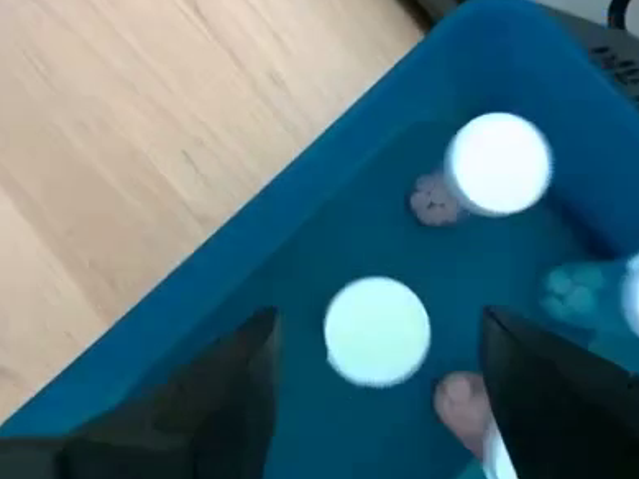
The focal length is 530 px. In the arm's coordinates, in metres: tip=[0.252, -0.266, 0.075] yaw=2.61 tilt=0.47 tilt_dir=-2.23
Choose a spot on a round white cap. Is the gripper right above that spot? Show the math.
Round white cap: pixel (378, 328)
Where the gripper would land: (365, 320)
Error right in the image ≈ 0.004 m
Error up in the image ≈ -0.002 m
Image right, in the arm's axes = (cos(yaw), sin(yaw)) = (cos(2.61), sin(2.61)) = (-0.862, 0.507)
Image up, in the arm's axes = (-sin(yaw), cos(yaw)) = (-0.507, -0.862)
Move = error right × image right + error up × image up = 0.004 × (-0.862, 0.507) + (-0.002) × (-0.507, -0.862) = (-0.002, 0.004) m
New position = tip + move = (0.252, -0.266) + (-0.002, 0.004) = (0.250, -0.262) m
Length of the move = √((-0.002)² + 0.004²) = 0.004 m
Lined up (within 0.02 m)? 0.004 < 0.02, so yes
